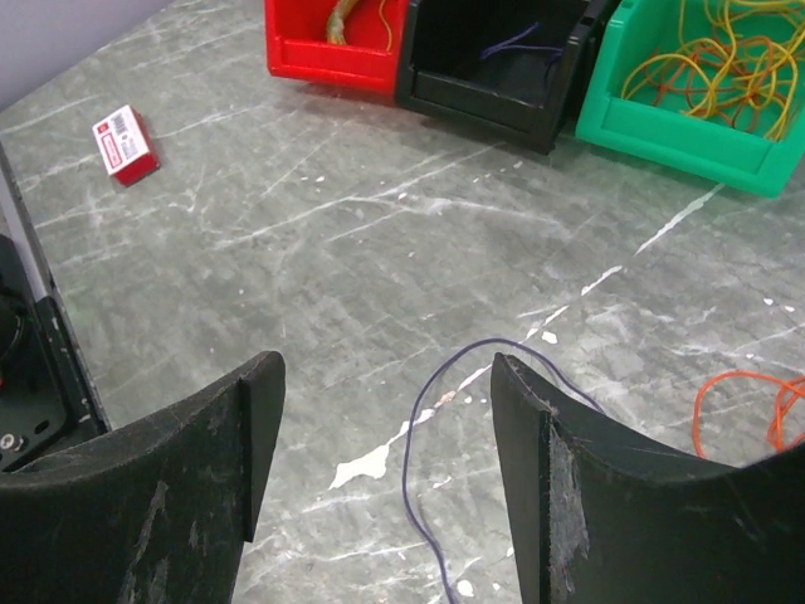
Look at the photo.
To tow the small red box at (x=125, y=144) toward the nearer side edge of the picture, do you pull it left?
Yes.
When the small red box at (x=125, y=144) is dragged toward the photo's centre, which side of it trails, left or right?
Left.
